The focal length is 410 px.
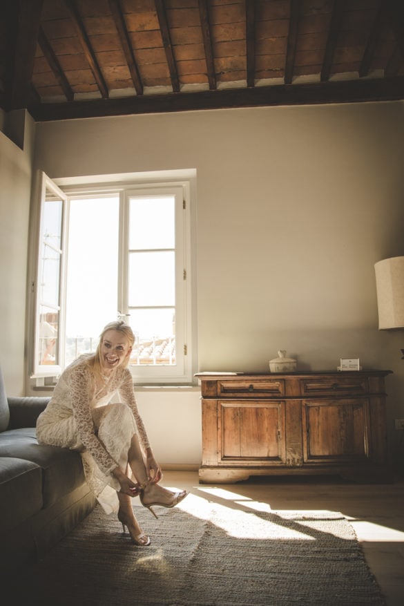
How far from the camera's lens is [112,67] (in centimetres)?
353

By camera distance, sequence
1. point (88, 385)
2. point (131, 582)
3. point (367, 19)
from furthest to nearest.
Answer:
point (367, 19), point (88, 385), point (131, 582)

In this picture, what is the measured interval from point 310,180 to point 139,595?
3.18 metres

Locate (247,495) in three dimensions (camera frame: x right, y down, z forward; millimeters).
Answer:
(296, 1248, 2693)

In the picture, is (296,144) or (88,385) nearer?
(88,385)

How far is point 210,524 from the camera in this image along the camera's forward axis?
85.5 inches

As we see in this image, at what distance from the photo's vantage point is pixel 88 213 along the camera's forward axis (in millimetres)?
4328

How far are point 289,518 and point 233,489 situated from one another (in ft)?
2.13

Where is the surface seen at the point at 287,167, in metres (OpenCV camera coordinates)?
(0.74, -1.18, 3.60)

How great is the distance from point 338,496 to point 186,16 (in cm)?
359

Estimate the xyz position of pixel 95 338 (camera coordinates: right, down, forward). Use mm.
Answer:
(-1038, 344, 4043)

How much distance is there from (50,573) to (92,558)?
0.59ft

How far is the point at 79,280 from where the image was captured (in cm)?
431

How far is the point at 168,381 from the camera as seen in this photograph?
358 centimetres

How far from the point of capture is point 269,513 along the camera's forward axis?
2.32 m

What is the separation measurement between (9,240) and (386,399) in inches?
129

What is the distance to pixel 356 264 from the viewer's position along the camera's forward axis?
3457mm

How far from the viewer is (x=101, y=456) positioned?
1.84m

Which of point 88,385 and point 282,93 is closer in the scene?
point 88,385

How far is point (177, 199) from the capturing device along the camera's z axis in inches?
150

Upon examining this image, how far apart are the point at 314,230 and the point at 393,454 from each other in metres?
1.90

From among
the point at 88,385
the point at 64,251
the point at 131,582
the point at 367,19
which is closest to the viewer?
the point at 131,582

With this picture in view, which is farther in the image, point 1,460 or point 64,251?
point 64,251
